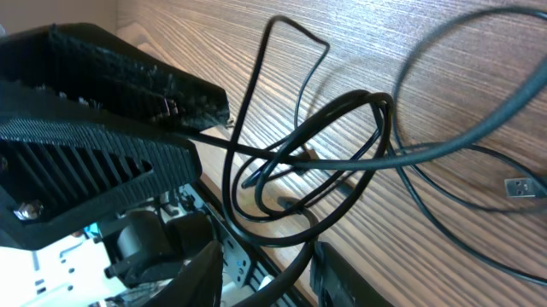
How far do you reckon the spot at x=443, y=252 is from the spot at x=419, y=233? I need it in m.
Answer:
0.021 metres
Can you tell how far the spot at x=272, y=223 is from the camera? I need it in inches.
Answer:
14.4 inches
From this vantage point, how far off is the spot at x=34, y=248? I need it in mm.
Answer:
102 millimetres
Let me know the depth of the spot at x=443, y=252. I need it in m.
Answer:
0.219 metres
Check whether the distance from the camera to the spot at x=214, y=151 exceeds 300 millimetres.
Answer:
Yes
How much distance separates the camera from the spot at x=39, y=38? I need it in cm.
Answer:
11.2 centimetres
